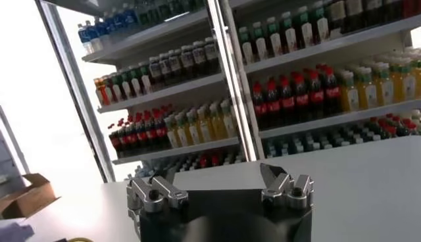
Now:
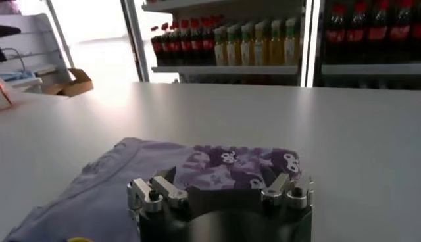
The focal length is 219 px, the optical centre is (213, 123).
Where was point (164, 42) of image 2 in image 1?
[122, 136]
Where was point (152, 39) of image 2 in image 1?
[110, 136]
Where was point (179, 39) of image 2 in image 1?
[135, 132]
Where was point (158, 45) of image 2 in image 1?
[116, 140]
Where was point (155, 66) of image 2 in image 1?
[116, 158]
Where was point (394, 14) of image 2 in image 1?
[294, 87]
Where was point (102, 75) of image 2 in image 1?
[62, 174]
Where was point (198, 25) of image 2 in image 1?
[150, 117]
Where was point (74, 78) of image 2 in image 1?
[29, 184]
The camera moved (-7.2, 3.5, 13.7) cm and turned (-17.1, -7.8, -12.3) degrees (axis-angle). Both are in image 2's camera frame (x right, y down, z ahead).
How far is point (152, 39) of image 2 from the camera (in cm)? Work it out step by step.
Same point in image 1: (110, 136)
Lens distortion: small
Without the rotation = (110, 136) rotated by (17.1, 7.8, 12.3) degrees = (148, 52)
Parallax in y = 52 − 39 = 13 px
Pixels from centre = 52 − 123 = -71 px
Depth = (focal length × move down − pixels from centre × move ahead) ÷ parallax = (219 × 3.5 − (-71) × 13.7) ÷ 13 = (766.5 − (-972.7)) ÷ 13 = 1739.2 ÷ 13 = 133.8 cm
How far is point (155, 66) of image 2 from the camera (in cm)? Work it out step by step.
Same point in image 1: (116, 158)
Lens distortion: small
Without the rotation = (116, 158) rotated by (17.1, 7.8, 12.3) degrees = (151, 75)
Parallax in y = 75 − 66 = 9 px, too small to triangulate
Estimated depth ≈ 141.1 cm
